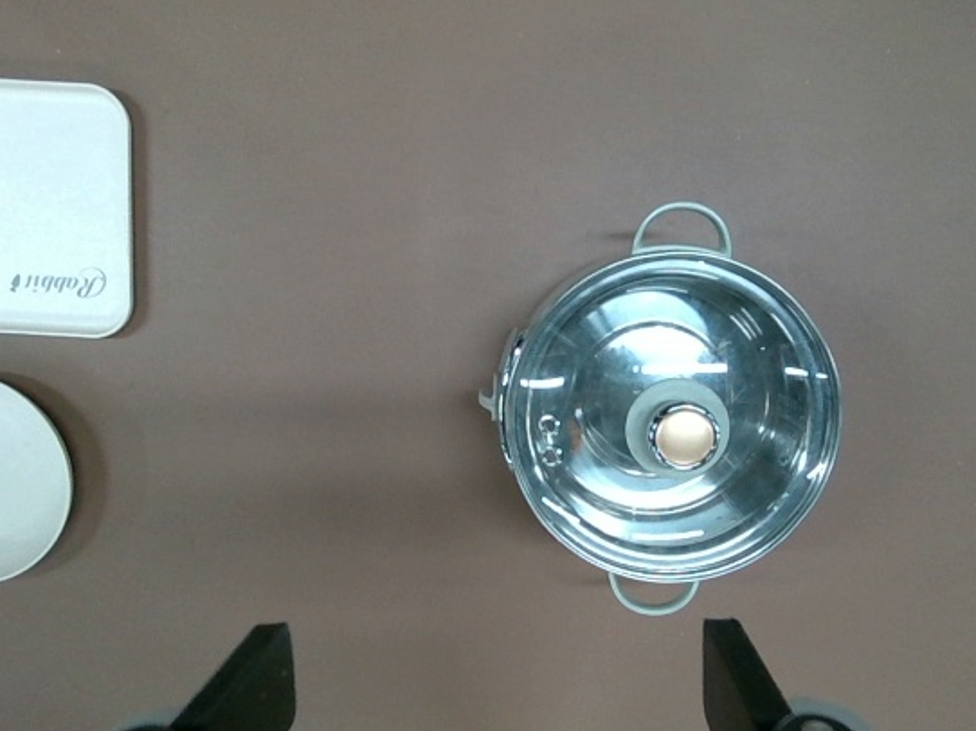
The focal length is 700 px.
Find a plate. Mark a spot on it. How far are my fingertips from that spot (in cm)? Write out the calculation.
Where the fingertips would meet: pixel (498, 632), depth ≈ 16.4 cm
Plate: pixel (18, 470), depth ≈ 64.4 cm
Forward = object depth - fingertip depth = 64.4 - 16.4 = 48.0 cm
Right of the fingertips ≈ -48.0 cm
Down from the fingertips ≈ 2.6 cm
Distance = √(forward² + right² + down²) = √(48.0² + (-48.0)² + 2.6²) = 67.9 cm
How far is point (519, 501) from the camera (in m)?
0.642
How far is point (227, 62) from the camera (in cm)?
60.2
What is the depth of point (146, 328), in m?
0.630
